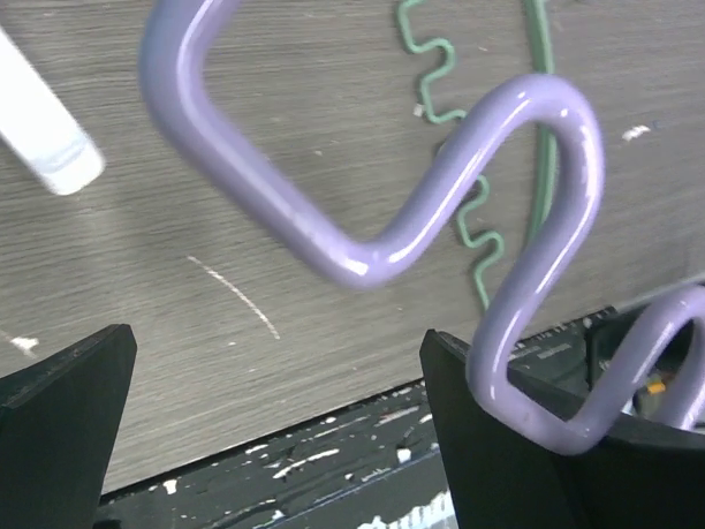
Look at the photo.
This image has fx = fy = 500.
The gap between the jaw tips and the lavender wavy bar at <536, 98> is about 9.8cm.
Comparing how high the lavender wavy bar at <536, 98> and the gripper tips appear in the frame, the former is higher.
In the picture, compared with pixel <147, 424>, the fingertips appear higher.
